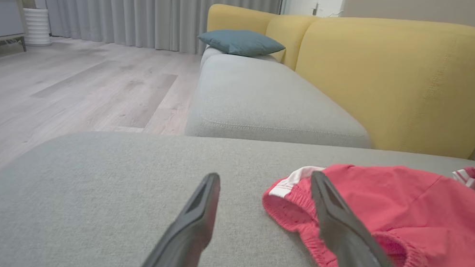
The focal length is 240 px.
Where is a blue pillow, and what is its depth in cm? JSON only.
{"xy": [238, 42], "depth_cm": 155.5}
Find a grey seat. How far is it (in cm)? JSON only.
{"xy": [64, 221], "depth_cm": 23.2}
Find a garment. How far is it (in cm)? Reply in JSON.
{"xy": [422, 214], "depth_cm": 27.5}
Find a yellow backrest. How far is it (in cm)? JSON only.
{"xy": [418, 76], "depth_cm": 63.2}
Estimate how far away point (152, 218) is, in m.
0.250
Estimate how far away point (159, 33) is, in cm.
319.5
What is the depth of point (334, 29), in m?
1.142
